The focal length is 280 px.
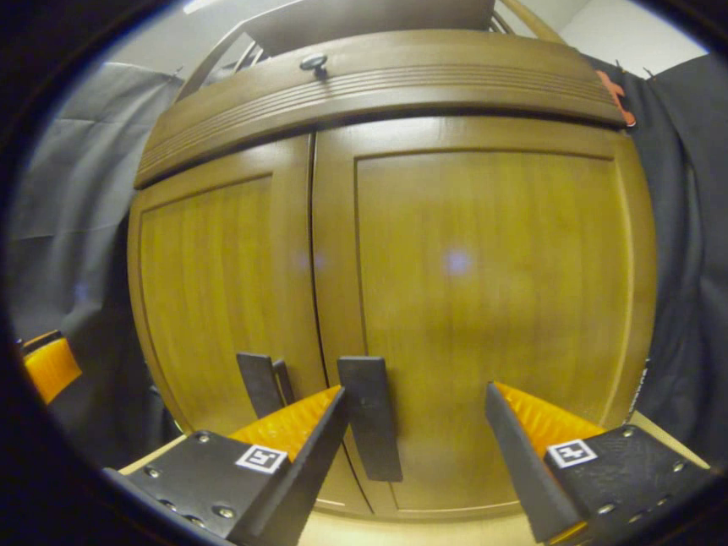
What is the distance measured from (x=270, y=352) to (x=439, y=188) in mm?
226

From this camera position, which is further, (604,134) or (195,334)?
(195,334)

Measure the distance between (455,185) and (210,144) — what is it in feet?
0.894

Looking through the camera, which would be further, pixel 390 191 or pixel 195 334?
pixel 195 334

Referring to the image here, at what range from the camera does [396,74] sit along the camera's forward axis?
0.694 ft

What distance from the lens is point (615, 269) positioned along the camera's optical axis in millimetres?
155

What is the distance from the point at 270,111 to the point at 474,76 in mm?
223

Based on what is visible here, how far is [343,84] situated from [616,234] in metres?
0.317

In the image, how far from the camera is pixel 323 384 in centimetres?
22.6

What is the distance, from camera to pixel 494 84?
18.9cm

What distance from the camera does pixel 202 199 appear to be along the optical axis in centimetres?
24.8

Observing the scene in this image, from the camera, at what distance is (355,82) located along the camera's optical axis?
0.720 feet

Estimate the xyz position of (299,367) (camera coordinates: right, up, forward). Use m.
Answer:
(-0.062, -0.097, 0.230)

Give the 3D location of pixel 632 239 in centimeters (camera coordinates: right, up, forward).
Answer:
(23.0, 3.5, 14.5)

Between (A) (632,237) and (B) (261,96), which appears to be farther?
(B) (261,96)

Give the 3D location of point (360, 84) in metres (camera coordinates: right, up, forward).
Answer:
(-0.016, 0.223, 0.219)

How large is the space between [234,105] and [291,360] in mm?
336

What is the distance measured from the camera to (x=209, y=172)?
24.0cm

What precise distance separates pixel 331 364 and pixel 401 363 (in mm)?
62

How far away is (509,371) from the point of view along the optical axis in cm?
18.6

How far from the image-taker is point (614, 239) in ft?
0.502
